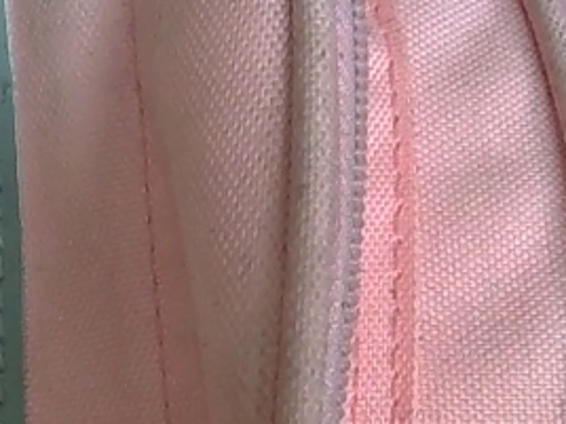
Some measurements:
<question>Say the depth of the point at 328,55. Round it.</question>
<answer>It's about 0.09m away.</answer>
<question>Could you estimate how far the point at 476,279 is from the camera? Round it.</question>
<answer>About 0.11m.</answer>
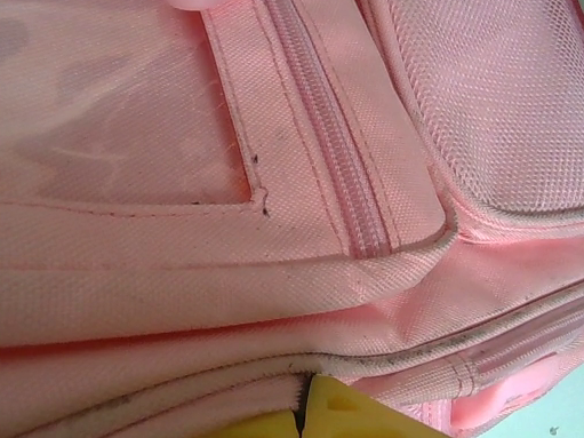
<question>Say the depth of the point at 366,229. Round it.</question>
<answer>It's about 0.10m away.</answer>
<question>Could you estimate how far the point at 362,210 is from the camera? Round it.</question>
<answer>About 0.10m.</answer>
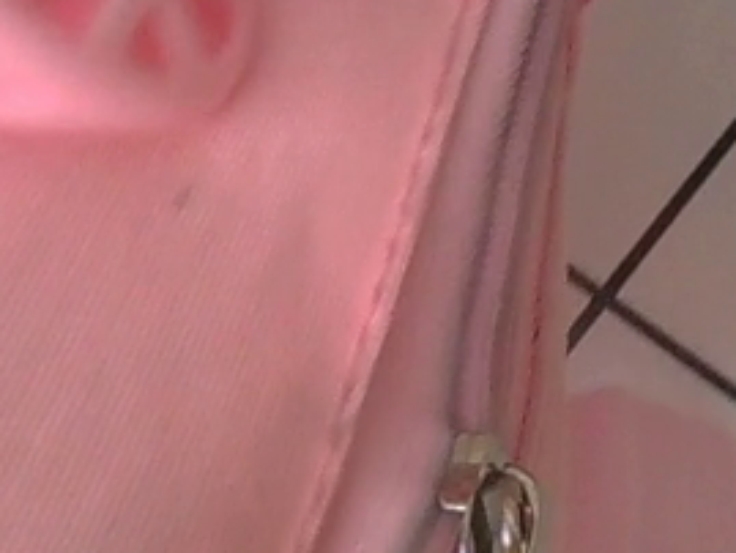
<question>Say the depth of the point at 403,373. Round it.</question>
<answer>It's about 0.09m away.</answer>
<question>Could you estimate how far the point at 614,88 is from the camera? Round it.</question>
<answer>About 0.28m.</answer>
